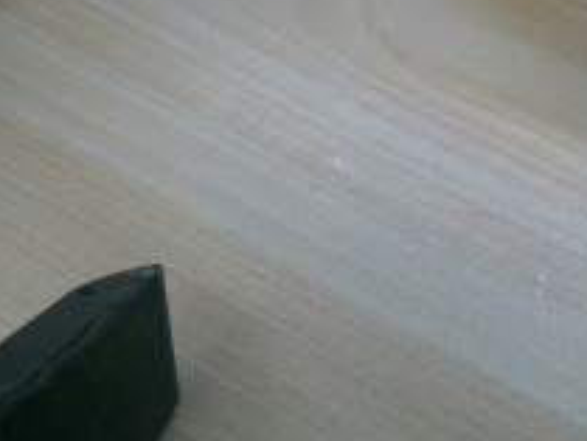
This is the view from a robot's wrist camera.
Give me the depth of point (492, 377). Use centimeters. 9.3 cm
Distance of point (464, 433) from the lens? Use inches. 3.5 in
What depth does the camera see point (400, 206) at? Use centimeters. 11.2 cm
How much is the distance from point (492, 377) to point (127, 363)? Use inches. 2.1 in
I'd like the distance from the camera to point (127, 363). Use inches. 3.0 in
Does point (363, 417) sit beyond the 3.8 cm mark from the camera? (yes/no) yes
